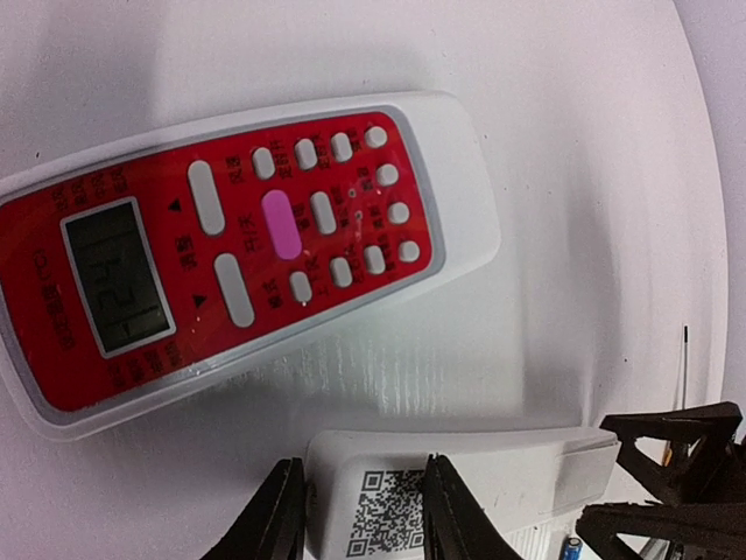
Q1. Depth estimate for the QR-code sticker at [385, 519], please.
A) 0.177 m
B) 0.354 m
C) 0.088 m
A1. C)

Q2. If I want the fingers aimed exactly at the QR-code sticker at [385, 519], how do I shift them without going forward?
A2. right by 0.006 m and down by 0.007 m

